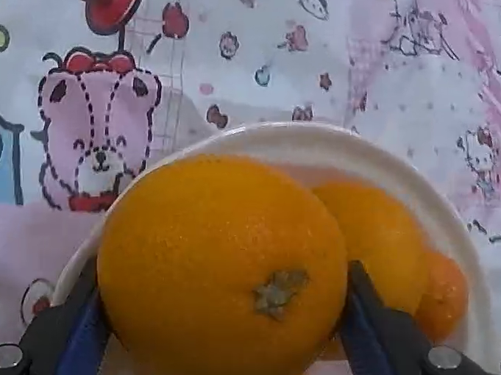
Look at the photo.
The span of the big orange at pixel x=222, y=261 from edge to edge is 56 millimetres.
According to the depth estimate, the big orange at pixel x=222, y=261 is 86 millimetres from the camera.
